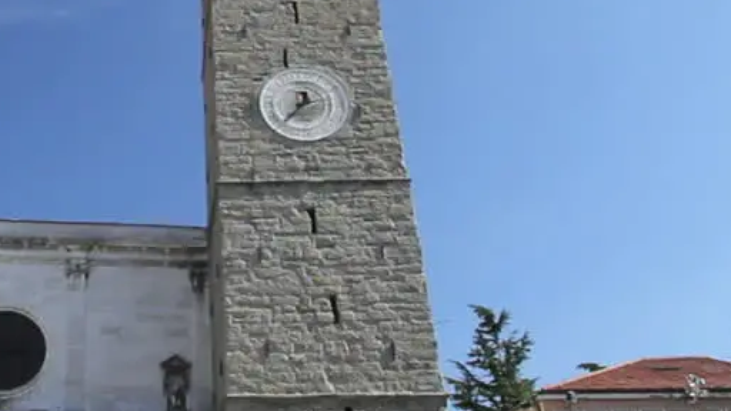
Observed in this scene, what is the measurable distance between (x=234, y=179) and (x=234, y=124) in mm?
1636

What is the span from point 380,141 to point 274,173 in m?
2.95

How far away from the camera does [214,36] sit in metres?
25.2

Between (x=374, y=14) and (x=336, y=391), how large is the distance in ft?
35.6

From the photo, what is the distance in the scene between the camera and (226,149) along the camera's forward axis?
23612 mm

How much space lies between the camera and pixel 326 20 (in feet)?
85.2

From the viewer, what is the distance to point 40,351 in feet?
79.9

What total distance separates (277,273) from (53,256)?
24.5ft

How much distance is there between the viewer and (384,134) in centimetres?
2465

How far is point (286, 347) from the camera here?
21.7 meters

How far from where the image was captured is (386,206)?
23.7 m

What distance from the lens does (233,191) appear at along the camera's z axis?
23196 millimetres

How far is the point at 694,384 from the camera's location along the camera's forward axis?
29.1 metres

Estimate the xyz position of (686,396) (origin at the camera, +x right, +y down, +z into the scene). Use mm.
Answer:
(8847, 5470, 29209)

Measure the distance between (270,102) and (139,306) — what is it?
23.0 feet

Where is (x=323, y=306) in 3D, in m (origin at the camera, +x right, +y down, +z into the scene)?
(-1.11, 2.42, 22.32)

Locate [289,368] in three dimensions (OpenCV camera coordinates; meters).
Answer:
(-1.85, 3.82, 21.44)

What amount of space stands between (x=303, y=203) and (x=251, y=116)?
112 inches
